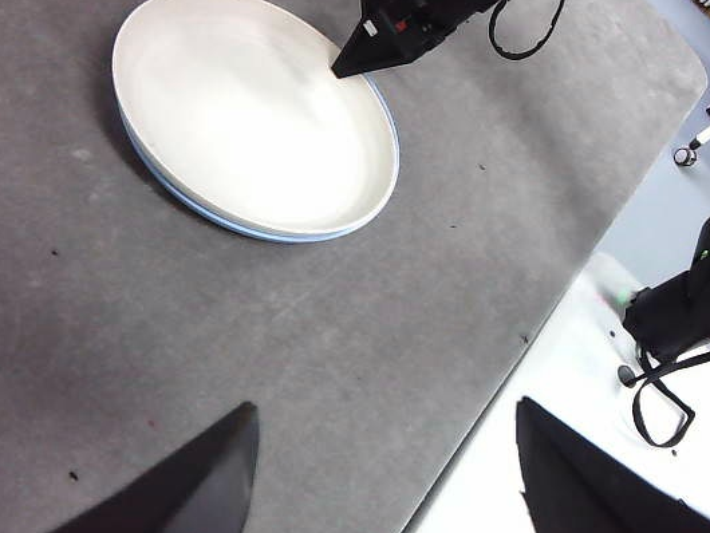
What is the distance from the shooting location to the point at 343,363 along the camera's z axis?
0.397m

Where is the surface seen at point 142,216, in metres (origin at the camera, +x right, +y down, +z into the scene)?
(-0.130, -0.031, 0.384)

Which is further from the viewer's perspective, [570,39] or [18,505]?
[570,39]

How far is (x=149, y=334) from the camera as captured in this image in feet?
1.158

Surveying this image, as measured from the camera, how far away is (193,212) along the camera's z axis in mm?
400

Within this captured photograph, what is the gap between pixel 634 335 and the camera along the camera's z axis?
1.723 feet

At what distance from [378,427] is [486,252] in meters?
0.185

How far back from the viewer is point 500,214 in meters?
0.524

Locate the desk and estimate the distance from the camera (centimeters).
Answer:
[354, 352], 40.4 centimeters

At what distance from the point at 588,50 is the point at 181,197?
0.549 metres

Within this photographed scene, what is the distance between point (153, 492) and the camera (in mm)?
88

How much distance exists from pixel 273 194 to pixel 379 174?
84 mm

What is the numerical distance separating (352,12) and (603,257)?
12.73 inches

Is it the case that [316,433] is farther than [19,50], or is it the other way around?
[19,50]

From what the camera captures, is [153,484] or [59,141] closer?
[153,484]

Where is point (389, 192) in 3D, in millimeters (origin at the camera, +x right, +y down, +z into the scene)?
(25, -55, 447)

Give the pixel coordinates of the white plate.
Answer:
[252,110]

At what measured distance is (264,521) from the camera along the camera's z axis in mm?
335

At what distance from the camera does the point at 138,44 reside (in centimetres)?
41.3
